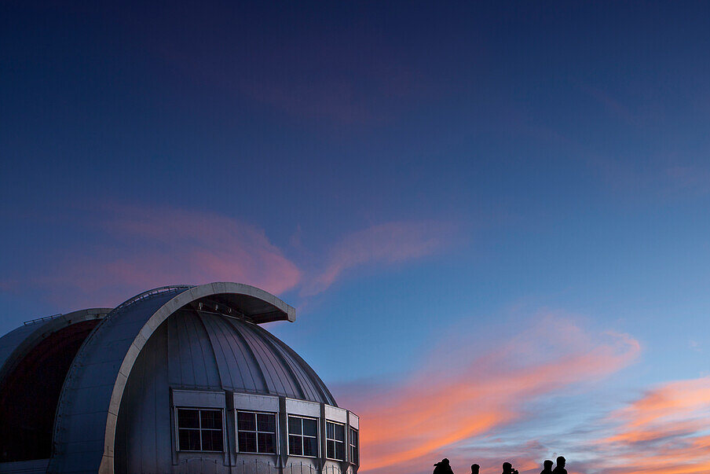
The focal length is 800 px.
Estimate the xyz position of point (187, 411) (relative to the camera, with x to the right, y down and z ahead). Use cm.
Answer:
(-702, 730, 3351)

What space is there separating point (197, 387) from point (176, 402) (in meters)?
1.35

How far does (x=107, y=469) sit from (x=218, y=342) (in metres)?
8.71

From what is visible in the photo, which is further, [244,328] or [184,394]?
[244,328]

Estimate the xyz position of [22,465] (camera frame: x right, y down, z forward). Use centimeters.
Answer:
(-1317, 906, 3190)

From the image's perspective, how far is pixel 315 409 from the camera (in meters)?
37.2

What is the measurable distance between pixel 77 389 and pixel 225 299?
1068cm

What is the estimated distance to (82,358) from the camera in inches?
1284

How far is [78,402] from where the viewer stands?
102ft

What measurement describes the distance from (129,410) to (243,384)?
5200mm

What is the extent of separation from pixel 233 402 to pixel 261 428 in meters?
1.82

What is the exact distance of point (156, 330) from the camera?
36.6 m

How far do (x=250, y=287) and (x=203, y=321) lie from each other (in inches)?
121

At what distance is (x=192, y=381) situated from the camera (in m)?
34.5

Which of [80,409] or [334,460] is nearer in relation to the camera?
[80,409]

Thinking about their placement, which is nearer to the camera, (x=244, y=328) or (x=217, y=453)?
(x=217, y=453)

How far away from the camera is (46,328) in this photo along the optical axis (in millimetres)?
38306

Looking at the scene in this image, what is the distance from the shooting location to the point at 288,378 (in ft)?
126

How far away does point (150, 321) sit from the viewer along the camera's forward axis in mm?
33084

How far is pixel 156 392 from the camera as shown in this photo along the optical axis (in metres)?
33.4

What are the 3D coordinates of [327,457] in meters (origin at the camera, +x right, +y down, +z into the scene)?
(-1.28, 10.43, 37.59)
